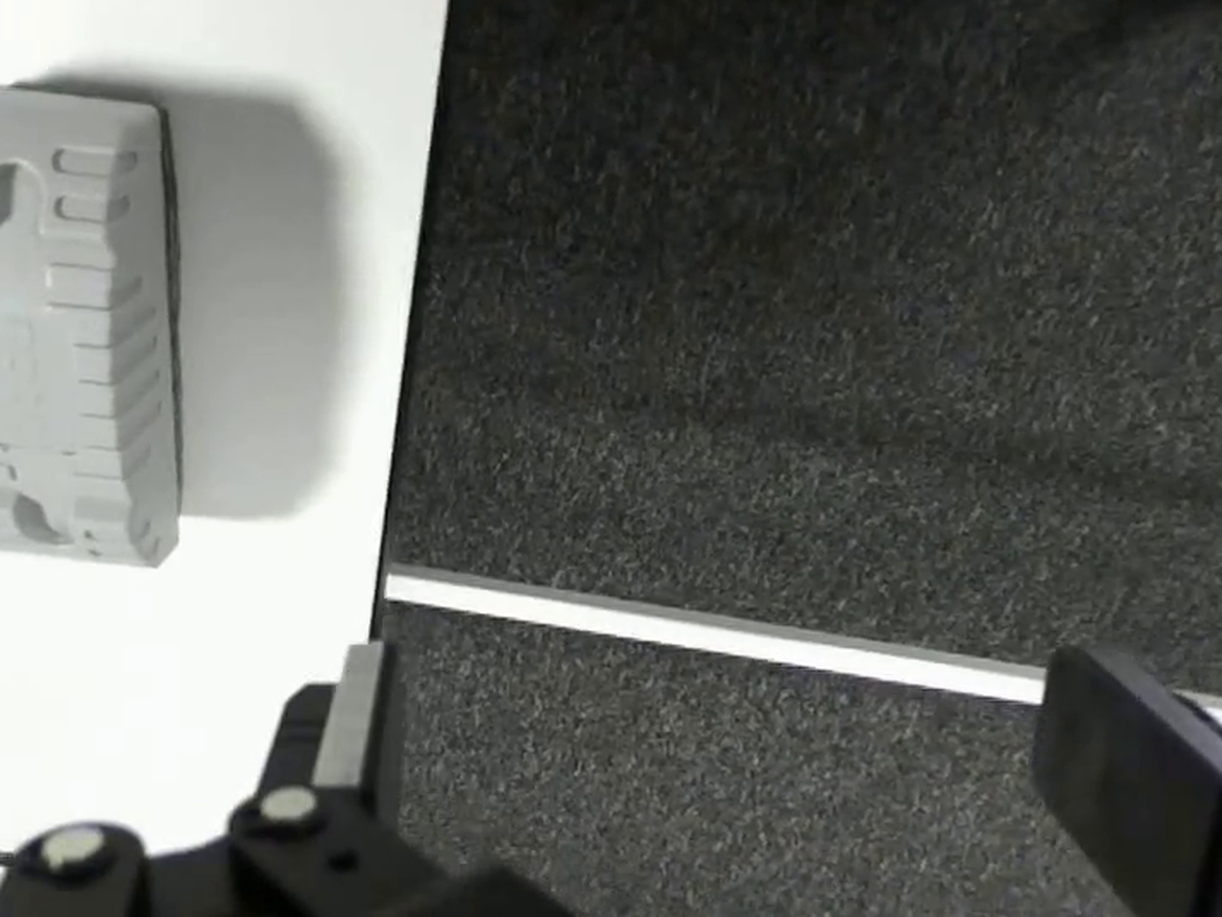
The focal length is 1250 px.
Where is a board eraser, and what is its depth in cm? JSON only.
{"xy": [38, 168], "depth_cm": 30.5}
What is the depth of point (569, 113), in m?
1.073
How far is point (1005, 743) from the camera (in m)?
1.319
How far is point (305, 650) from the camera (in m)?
0.428
